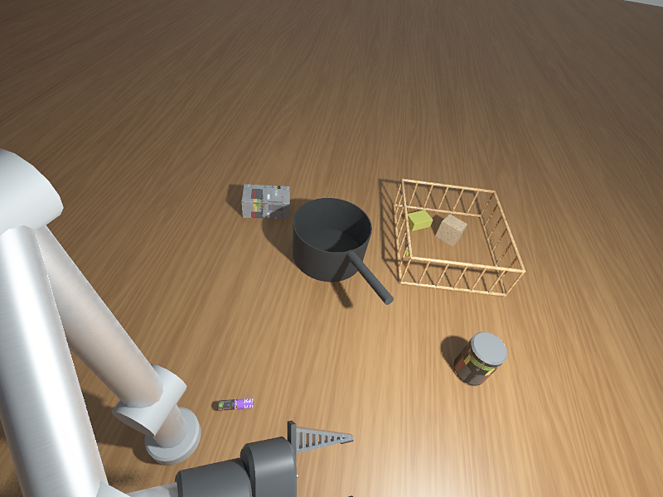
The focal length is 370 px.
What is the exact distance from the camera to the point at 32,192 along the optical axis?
0.981 ft

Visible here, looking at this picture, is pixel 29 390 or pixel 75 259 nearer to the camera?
pixel 29 390

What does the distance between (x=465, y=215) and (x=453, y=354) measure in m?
0.511

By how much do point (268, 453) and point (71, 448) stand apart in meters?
0.163

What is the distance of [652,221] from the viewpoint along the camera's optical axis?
1299mm

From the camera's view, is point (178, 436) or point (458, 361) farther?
point (458, 361)

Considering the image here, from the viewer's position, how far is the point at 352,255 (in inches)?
34.44

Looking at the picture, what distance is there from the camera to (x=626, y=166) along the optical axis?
1539 millimetres

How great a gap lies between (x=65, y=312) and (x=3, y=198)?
0.417 ft

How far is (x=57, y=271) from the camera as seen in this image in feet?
1.117

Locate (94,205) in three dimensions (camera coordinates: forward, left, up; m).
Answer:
(1.049, 0.664, 0.120)

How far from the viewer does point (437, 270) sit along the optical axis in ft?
3.383

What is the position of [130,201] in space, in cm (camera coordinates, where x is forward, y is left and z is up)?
(107.6, 57.8, 13.5)

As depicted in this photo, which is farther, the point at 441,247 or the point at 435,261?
the point at 441,247

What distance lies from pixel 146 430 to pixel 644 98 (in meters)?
2.734

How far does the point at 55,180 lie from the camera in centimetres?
110.1

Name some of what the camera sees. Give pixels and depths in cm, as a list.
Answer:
- block (418, 220): 111.5 cm
- can (480, 358): 74.2 cm
- box (265, 201): 104.7 cm
- pot (335, 235): 107.2 cm

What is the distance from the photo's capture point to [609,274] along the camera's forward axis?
3.599 feet
